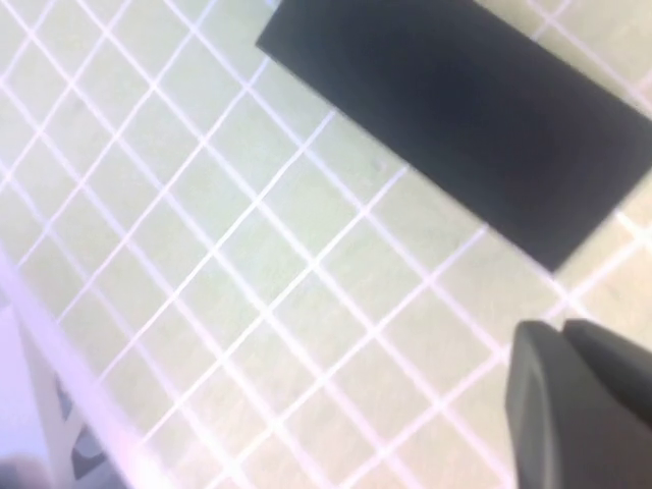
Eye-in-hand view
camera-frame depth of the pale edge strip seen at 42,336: 0.416 metres.
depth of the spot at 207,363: 0.366 metres.
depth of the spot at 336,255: 0.327 metres.
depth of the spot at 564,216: 0.277 metres.
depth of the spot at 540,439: 0.100 metres.
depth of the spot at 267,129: 0.349 metres.
